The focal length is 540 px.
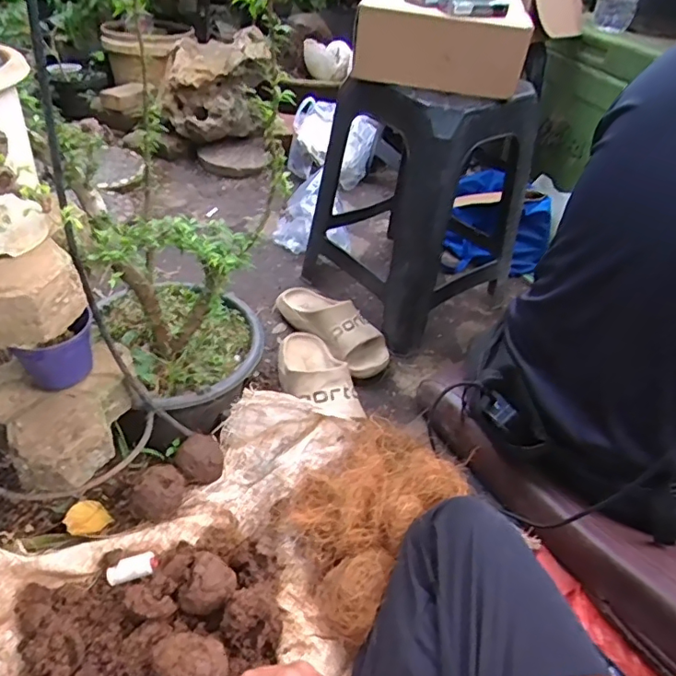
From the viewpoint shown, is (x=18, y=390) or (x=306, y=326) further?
(x=306, y=326)

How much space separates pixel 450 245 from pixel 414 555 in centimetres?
87.3

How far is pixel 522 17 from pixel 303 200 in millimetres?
623

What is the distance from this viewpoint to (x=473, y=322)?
1.133m

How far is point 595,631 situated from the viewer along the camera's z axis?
2.170 feet

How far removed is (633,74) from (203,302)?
101.3cm

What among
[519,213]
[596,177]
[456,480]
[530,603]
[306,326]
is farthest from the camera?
[519,213]

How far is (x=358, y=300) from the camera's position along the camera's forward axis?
1221 millimetres

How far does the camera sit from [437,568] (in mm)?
546

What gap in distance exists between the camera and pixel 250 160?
63.02 inches

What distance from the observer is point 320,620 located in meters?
0.610

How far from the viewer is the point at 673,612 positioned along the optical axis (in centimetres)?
59.7

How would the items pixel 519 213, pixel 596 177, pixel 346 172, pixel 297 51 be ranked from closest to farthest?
pixel 596 177, pixel 519 213, pixel 346 172, pixel 297 51

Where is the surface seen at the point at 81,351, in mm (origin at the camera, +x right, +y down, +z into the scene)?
(-300, 16, 632)

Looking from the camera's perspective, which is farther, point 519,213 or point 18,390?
point 519,213

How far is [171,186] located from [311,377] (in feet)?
3.084

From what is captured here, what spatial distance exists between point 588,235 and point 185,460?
0.576 m

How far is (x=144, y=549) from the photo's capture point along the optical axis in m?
0.673

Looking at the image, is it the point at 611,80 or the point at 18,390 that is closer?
the point at 18,390

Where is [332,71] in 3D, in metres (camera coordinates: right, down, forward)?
(-0.021, -0.955, 1.935)

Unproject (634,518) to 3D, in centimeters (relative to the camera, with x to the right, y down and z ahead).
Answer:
(37.0, 22.5, 67.4)

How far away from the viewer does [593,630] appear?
2.175ft

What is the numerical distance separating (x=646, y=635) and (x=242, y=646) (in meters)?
0.458
